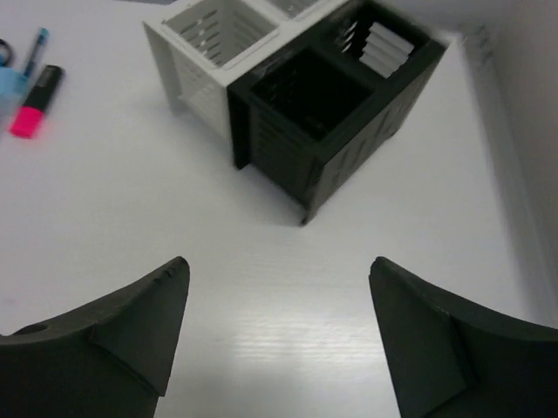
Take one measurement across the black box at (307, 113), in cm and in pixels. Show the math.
Actual size: about 20.6 cm
Opposite edges: (256, 166), (402, 18)
Size in the image = sqrt((402 - 256)^2 + (166 - 18)^2) = 208 px
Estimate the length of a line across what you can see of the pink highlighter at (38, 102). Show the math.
Actual size: about 2.6 cm
Opposite edges: (27, 96), (48, 107)
Size in the image = sqrt((48 - 27)^2 + (107 - 96)^2) = 24 px
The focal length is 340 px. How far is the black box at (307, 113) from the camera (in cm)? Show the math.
Depth = focal length * actual size / size in the image = 340 * 20.6 / 208 = 33.7 cm
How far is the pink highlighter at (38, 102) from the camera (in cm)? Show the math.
Depth = focal length * actual size / size in the image = 340 * 2.6 / 24 = 36.8 cm
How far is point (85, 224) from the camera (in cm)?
35.6
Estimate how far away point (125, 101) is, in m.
0.422
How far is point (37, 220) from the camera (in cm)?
35.3
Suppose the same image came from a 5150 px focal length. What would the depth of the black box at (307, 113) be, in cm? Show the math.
Depth = focal length * actual size / size in the image = 5150 * 20.6 / 208 = 510.0 cm
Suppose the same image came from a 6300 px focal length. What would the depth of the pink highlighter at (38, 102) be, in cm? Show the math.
Depth = focal length * actual size / size in the image = 6300 * 2.6 / 24 = 682.5 cm
